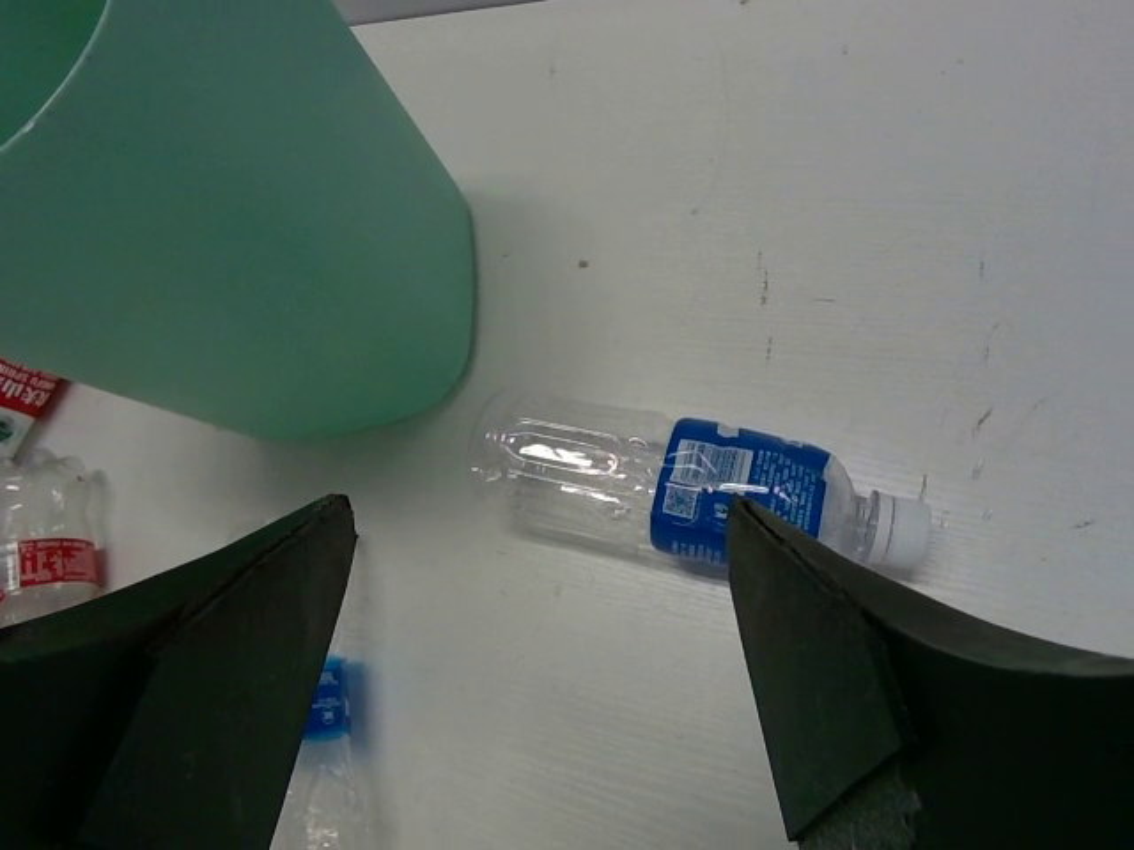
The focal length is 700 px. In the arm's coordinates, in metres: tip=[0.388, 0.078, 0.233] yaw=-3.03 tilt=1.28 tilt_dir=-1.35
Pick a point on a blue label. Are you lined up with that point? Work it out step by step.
Blue label: at (714, 461)
Going straight down, the gripper lands at: (705, 621)
Error right in the picture ≈ 0.018 m
Error up in the picture ≈ 0.061 m
Picture right, in the arm's axes = (cos(yaw), sin(yaw)) = (cos(-3.03), sin(-3.03)) = (-0.994, -0.111)
Picture up, in the arm's axes = (-sin(yaw), cos(yaw)) = (0.111, -0.994)
Move = error right · picture right + error up · picture up = 0.018 · (-0.994, -0.111) + 0.061 · (0.111, -0.994) = (-0.011, -0.063) m
New position = tip + move = (0.388, 0.078) + (-0.011, -0.063) = (0.377, 0.015) m
Length of the move = √((-0.011)² + (-0.063)²) = 0.064 m
Lined up (within 0.02 m)? 0.064 ≥ 0.02, so no
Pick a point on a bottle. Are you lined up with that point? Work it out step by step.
Bottle: at (596, 477)
Going straight down, the gripper lands at: (705, 621)
Error right in the picture ≈ -0.055 m
Error up in the picture ≈ 0.079 m
Picture right, in the arm's axes = (cos(yaw), sin(yaw)) = (cos(-3.03), sin(-3.03)) = (-0.994, -0.111)
Picture up, in the arm's axes = (-sin(yaw), cos(yaw)) = (0.111, -0.994)
Move = error right · picture right + error up · picture up = -0.055 · (-0.994, -0.111) + 0.079 · (0.111, -0.994) = (0.063, -0.072) m
New position = tip + move = (0.388, 0.078) + (0.063, -0.072) = (0.451, 0.006) m
Length of the move = √(0.063² + (-0.072)²) = 0.096 m
Lined up (within 0.02 m)? 0.096 ≥ 0.02, so no
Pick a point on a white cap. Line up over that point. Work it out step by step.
White cap: at (899, 544)
Going straight down, the gripper lands at: (705, 621)
Error right in the picture ≈ 0.088 m
Error up in the picture ≈ 0.026 m
Picture right, in the arm's axes = (cos(yaw), sin(yaw)) = (cos(-3.03), sin(-3.03)) = (-0.994, -0.111)
Picture up, in the arm's axes = (-sin(yaw), cos(yaw)) = (0.111, -0.994)
Move = error right · picture right + error up · picture up = 0.088 · (-0.994, -0.111) + 0.026 · (0.111, -0.994) = (-0.085, -0.036) m
New position = tip + move = (0.388, 0.078) + (-0.085, -0.036) = (0.303, 0.042) m
Length of the move = √((-0.085)² + (-0.036)²) = 0.092 m
Lined up before the move (within 0.02 m)? 0.092 ≥ 0.02, so no
